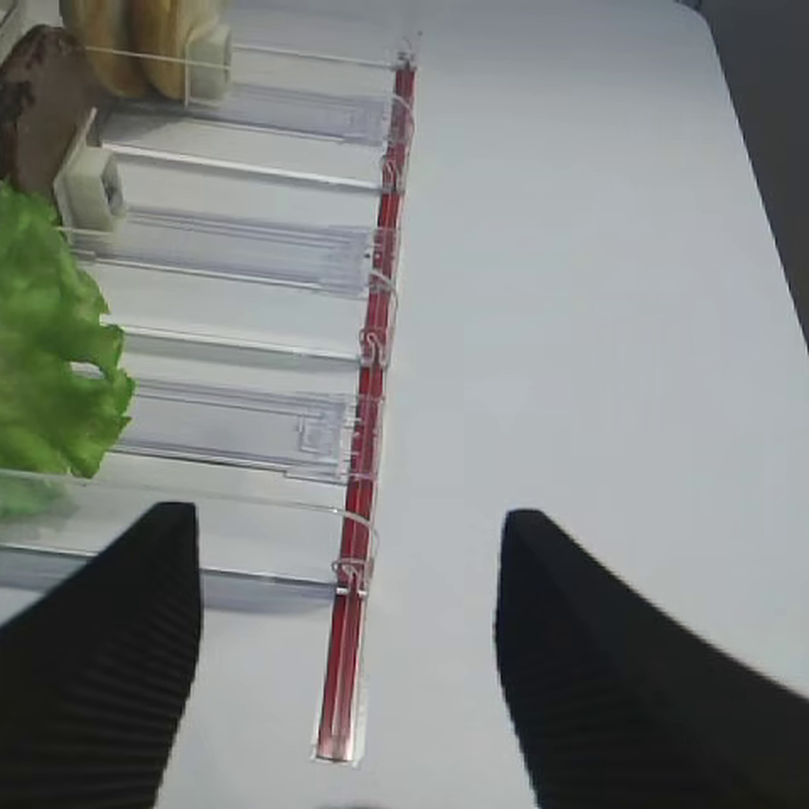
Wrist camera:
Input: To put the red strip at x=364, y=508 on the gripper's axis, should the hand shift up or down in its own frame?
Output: down
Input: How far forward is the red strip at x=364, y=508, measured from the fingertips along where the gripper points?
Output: 6.8 inches
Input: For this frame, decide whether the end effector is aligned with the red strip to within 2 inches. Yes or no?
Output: no
